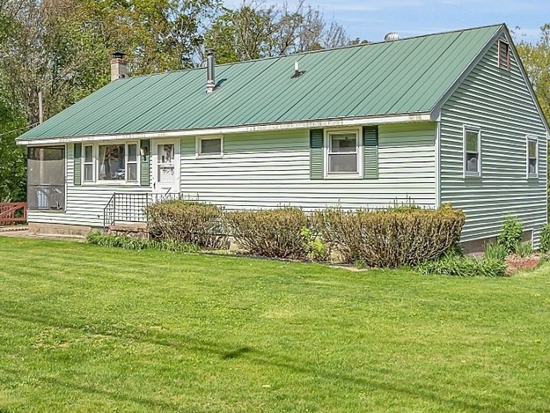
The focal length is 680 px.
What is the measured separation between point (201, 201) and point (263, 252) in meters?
3.41

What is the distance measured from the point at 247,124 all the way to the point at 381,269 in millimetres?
5109

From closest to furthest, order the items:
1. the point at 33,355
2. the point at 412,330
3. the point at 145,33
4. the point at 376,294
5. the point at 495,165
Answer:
the point at 33,355, the point at 412,330, the point at 376,294, the point at 495,165, the point at 145,33

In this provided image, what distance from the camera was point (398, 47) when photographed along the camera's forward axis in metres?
17.0

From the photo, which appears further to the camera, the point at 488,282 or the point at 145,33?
the point at 145,33

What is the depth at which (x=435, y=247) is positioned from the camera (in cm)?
1232

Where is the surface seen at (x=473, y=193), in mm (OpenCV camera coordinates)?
(4262, -293, 14909)

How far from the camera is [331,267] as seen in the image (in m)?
12.5

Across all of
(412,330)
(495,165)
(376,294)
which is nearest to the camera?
(412,330)

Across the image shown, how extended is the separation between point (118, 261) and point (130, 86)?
1081cm

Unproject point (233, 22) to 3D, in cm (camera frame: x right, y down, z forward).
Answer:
(-236, -1047, 3832)

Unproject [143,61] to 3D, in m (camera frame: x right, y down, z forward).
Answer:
(-7.24, -7.96, 36.77)

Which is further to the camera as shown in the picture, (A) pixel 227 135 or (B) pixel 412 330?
(A) pixel 227 135

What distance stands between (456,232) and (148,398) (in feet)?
28.6

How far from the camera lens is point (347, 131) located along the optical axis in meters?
14.7

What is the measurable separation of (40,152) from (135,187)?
4.41 m

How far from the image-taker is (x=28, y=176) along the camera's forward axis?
20.9 meters

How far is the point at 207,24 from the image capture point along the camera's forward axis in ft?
131

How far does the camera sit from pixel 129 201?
18210mm

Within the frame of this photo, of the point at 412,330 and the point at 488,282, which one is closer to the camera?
the point at 412,330

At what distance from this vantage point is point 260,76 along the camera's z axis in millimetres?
18673

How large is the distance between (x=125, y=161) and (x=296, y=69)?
209 inches

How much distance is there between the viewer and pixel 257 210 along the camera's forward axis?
47.5ft
